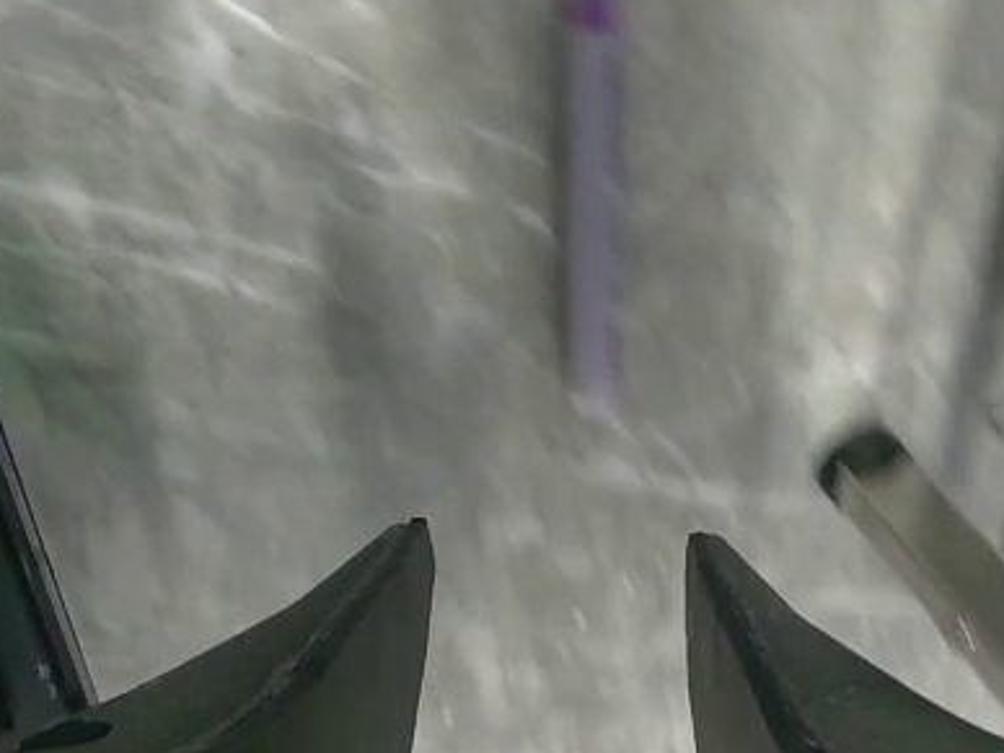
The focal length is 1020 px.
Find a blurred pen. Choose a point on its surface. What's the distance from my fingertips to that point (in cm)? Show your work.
Where the fingertips would meet: at (559, 551), depth ≈ 14.9 cm
Blurred pen: at (593, 141), depth ≈ 20.0 cm
Ahead = object depth - fingertip depth = 20.0 - 14.9 = 5.1 cm
Right of the fingertips ≈ 0.5 cm
Down from the fingertips ≈ -7.5 cm
Total distance = sqrt(ahead^2 + right^2 + down^2) = sqrt(5.1^2 + 0.5^2 + (-7.5)^2) = 9.1 cm
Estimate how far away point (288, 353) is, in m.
0.21
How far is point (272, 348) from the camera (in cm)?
20.4
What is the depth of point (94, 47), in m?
0.17
